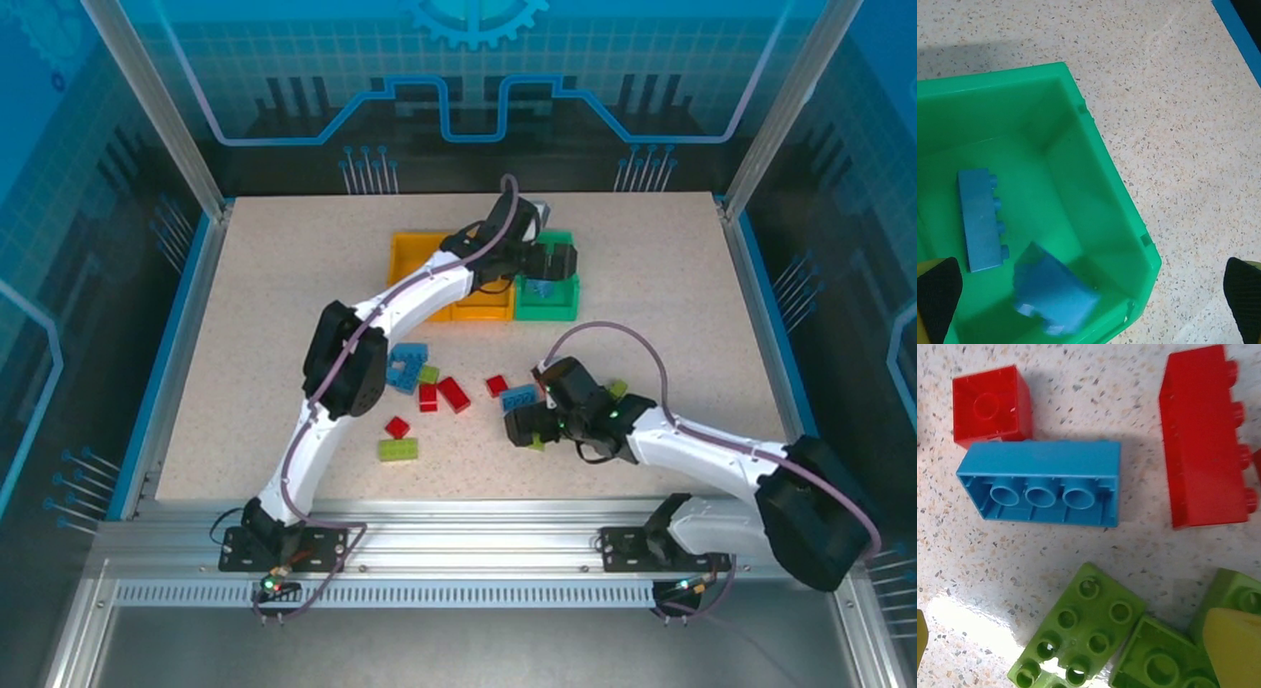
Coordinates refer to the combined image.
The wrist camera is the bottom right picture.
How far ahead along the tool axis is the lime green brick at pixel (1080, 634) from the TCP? About 1.8 centimeters.
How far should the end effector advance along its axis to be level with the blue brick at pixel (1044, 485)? About 3.7 centimeters.
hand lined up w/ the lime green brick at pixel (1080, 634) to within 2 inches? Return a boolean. True
